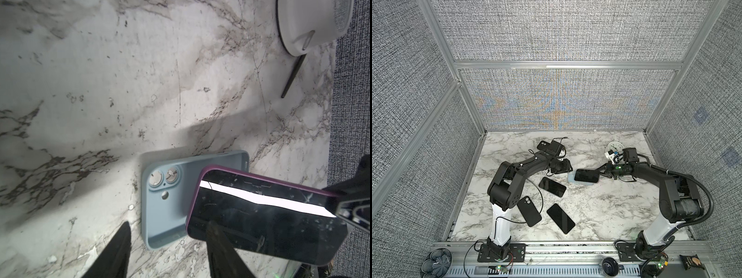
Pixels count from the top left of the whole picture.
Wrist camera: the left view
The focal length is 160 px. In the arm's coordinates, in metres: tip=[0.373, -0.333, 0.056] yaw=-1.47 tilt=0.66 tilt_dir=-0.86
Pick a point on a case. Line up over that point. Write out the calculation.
Case: at (167, 211)
Going straight down, the gripper lands at: (135, 200)
Error right in the picture ≈ 0.032 m
Error up in the picture ≈ -0.018 m
Picture right, in the arm's axes = (cos(yaw), sin(yaw)) = (cos(-1.47), sin(-1.47)) = (0.101, -0.995)
Picture up, in the arm's axes = (-sin(yaw), cos(yaw)) = (0.995, 0.101)
Move = error right × picture right + error up × picture up = 0.032 × (0.101, -0.995) + (-0.018) × (0.995, 0.101) = (-0.015, -0.034) m
New position = tip + move = (0.373, -0.333) + (-0.015, -0.034) = (0.358, -0.367) m
Length of the move = √((-0.015)² + (-0.034)²) = 0.037 m
Lined up to begin with (within 0.02 m)? 0.037 ≥ 0.02, so no
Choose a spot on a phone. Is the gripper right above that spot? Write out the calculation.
Phone: at (263, 217)
Going straight down, the gripper lands at: (135, 200)
Error right in the picture ≈ 0.096 m
Error up in the picture ≈ -0.015 m
Picture right, in the arm's axes = (cos(yaw), sin(yaw)) = (cos(-1.47), sin(-1.47)) = (0.101, -0.995)
Picture up, in the arm's axes = (-sin(yaw), cos(yaw)) = (0.995, 0.101)
Move = error right × picture right + error up × picture up = 0.096 × (0.101, -0.995) + (-0.015) × (0.995, 0.101) = (-0.005, -0.097) m
New position = tip + move = (0.373, -0.333) + (-0.005, -0.097) = (0.368, -0.430) m
Length of the move = √((-0.005)² + (-0.097)²) = 0.097 m
Lined up (within 0.02 m)? 0.097 ≥ 0.02, so no
